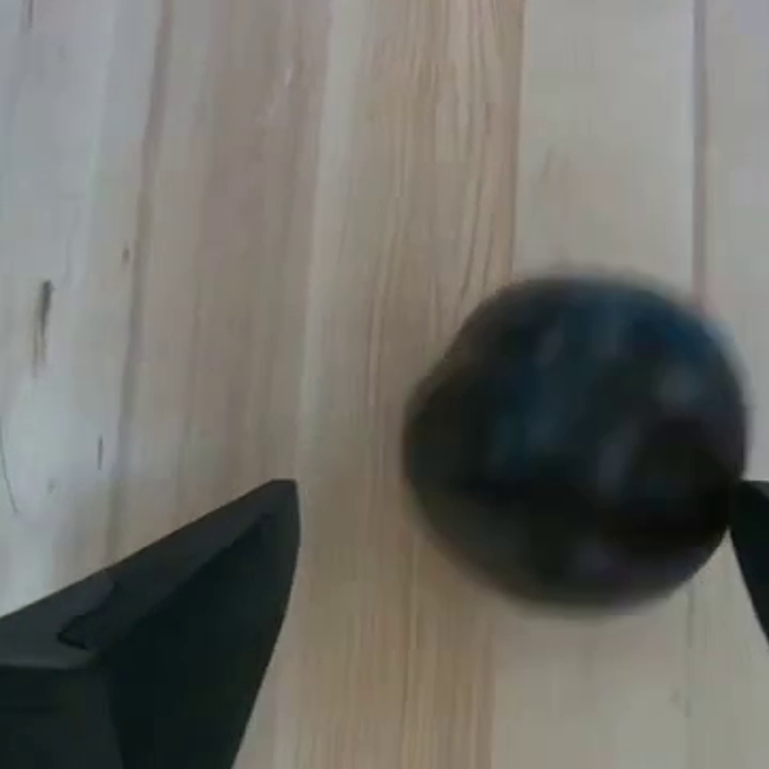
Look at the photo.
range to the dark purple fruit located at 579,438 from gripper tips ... 16 millimeters
